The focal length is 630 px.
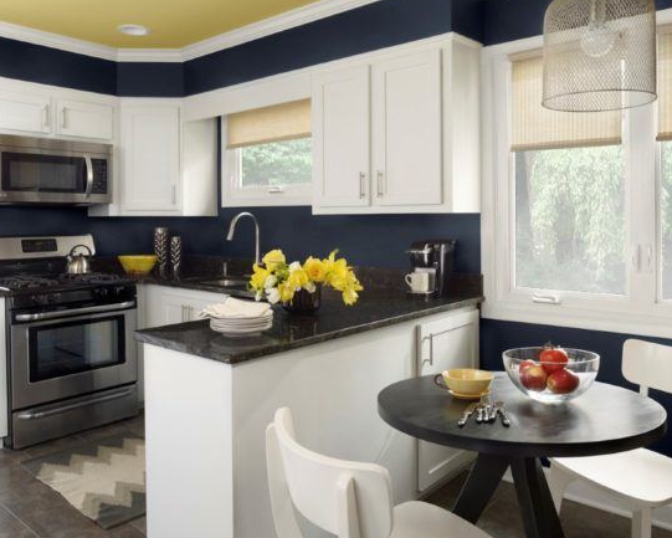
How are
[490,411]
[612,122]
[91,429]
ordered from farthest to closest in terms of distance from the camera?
1. [91,429]
2. [612,122]
3. [490,411]

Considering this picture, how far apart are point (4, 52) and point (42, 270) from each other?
139 cm

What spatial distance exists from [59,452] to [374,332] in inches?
81.9

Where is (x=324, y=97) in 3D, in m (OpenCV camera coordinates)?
(-0.07, -0.94, 3.52)

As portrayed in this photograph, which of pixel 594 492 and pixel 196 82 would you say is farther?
pixel 196 82

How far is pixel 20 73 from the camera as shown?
151 inches

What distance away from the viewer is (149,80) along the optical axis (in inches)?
175

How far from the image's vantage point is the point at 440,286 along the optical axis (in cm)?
326

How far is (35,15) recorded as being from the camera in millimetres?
3594

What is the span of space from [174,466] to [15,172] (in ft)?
8.43

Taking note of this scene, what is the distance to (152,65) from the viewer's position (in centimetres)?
444

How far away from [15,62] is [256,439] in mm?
3126

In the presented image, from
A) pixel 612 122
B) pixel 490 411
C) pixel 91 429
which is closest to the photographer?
pixel 490 411

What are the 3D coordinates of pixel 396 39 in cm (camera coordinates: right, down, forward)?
(30, -115, 324)

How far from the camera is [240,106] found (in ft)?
13.4

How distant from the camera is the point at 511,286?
129 inches

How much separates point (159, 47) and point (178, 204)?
3.56ft

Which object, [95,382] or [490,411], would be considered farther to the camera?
[95,382]

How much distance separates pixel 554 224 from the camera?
3179mm

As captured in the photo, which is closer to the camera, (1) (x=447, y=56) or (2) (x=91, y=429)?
(1) (x=447, y=56)

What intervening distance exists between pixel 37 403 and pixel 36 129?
171cm

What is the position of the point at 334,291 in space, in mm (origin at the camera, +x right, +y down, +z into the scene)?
(-11, 132, 3703)

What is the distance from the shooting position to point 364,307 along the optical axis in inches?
113
